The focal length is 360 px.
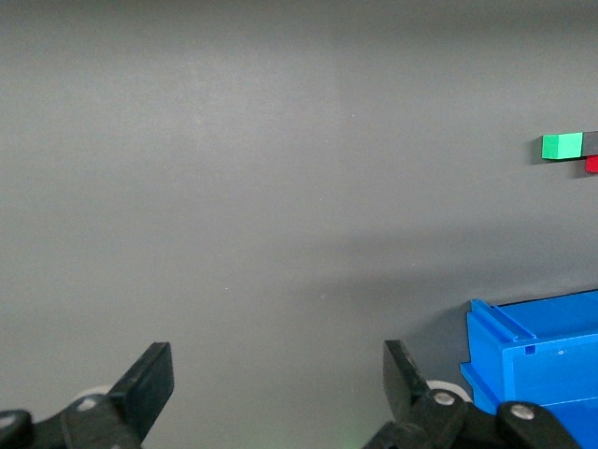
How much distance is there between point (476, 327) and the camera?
1.870 feet

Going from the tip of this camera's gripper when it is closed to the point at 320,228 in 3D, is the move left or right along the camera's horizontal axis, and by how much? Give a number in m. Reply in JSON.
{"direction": "right", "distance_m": 0.041}

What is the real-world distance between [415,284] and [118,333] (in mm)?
508

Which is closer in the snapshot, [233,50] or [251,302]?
[233,50]

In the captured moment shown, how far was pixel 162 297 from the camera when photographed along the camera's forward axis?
1.968 feet

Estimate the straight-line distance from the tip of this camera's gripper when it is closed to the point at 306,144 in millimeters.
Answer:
431

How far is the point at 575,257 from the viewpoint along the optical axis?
0.59 metres

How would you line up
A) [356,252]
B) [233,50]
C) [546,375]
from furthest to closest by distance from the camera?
1. [546,375]
2. [356,252]
3. [233,50]

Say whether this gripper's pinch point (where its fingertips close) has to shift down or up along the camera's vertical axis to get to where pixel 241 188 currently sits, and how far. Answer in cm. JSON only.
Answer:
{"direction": "up", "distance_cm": 12.4}

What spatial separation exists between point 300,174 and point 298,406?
1.339 ft

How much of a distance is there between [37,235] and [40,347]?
0.20m

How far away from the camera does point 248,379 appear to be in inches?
24.85

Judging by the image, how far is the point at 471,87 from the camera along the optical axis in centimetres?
53.6

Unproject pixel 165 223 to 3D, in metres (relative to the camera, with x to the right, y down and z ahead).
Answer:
(-0.216, -0.009, 0.574)

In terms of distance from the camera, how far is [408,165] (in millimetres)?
558

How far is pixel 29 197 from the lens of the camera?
1.851 ft

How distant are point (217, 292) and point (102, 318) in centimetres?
20.2

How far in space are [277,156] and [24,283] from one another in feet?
1.53

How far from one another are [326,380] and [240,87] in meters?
0.50

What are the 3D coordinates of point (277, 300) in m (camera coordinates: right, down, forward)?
(-0.041, 0.120, 0.602)

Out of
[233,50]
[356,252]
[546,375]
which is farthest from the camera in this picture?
[546,375]

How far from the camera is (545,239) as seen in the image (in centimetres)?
58.4

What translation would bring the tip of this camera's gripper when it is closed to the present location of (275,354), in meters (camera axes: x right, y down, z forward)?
(-0.036, 0.155, 0.458)

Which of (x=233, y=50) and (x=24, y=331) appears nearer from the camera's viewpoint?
(x=233, y=50)

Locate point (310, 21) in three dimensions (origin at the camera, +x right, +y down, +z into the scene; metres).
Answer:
(0.013, -0.296, 0.516)

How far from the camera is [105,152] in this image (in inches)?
21.70
